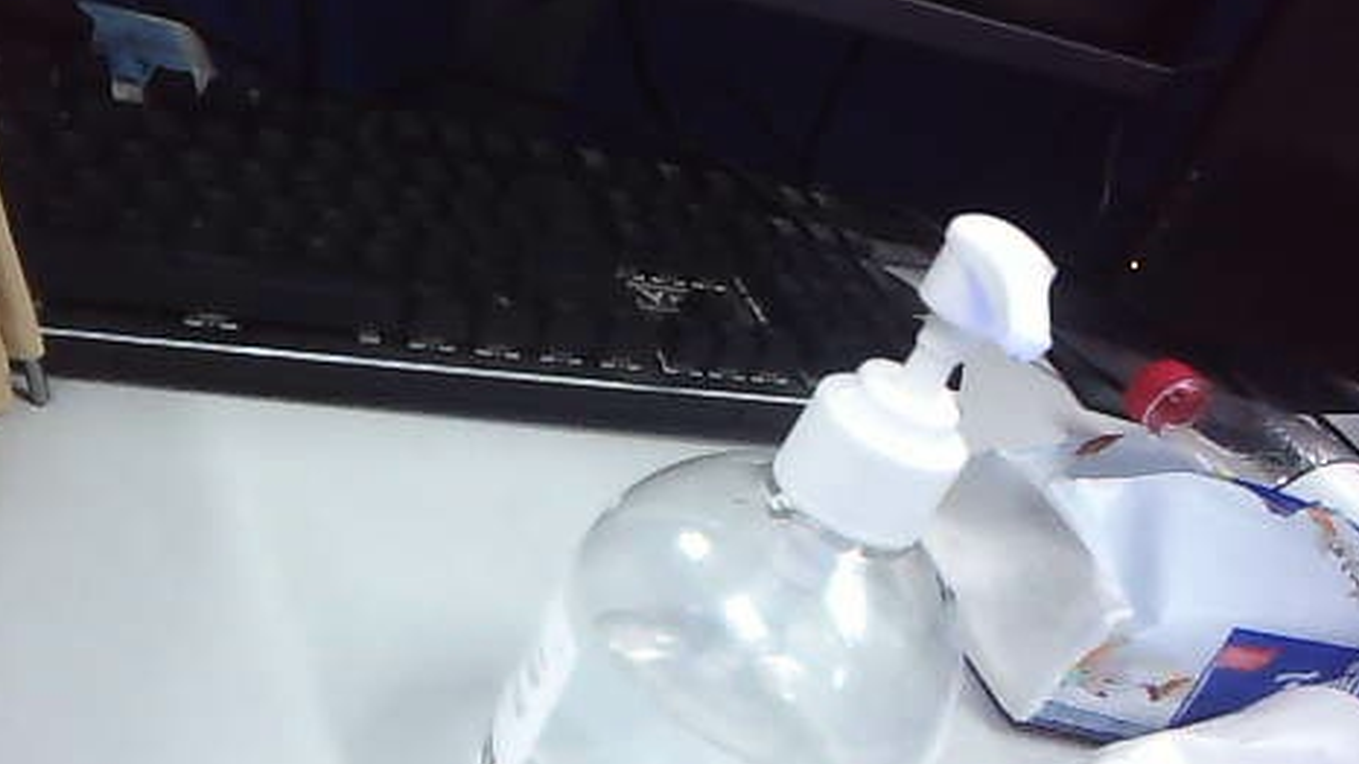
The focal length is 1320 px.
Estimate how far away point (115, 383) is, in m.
0.387
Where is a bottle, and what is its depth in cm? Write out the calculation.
Location: (721, 715)
Opposite edges: (619, 499), (957, 678)
Apparent size = √((957 - 619)² + (678 - 499)²) = 382 px
Real size ≈ 7.5 cm
Distance from the camera = focal length · real size / apparent size = 1320 · 7.5 / 382 = 25.9 cm
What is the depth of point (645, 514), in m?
0.256
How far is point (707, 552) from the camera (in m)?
0.246
